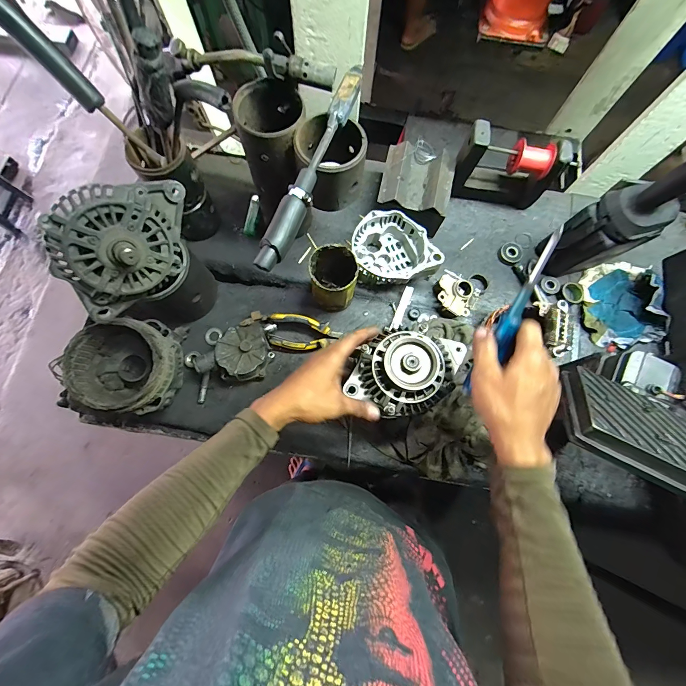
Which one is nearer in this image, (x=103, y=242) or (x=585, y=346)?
(x=103, y=242)

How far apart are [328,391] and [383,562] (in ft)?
0.601

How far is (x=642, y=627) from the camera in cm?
131.9

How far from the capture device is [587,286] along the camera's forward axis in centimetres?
61.1

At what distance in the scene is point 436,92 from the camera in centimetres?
107.0

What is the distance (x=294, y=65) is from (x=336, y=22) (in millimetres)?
262

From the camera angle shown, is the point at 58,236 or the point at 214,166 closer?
the point at 58,236

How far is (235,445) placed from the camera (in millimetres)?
363

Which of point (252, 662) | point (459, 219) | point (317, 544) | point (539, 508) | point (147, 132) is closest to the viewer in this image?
point (252, 662)

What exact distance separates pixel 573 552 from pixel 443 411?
0.249 metres

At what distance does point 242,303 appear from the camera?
23.33 inches

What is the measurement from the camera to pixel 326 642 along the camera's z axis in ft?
0.734

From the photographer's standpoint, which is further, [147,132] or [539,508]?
[147,132]

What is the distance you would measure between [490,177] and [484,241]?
119mm

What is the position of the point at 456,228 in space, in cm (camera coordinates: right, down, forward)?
(22.1, -22.3, 63.9)

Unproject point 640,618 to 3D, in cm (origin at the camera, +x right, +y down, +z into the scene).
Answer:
(120.6, 111.7, 133.2)

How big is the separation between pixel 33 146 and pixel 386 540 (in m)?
2.816

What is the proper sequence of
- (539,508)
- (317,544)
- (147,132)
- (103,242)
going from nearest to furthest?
(539,508) → (317,544) → (103,242) → (147,132)

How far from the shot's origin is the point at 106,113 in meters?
0.429

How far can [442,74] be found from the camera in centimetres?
200.2

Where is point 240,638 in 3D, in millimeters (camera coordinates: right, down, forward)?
(-65, 187, 208)

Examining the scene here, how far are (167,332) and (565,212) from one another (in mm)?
758

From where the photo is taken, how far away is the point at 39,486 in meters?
1.301
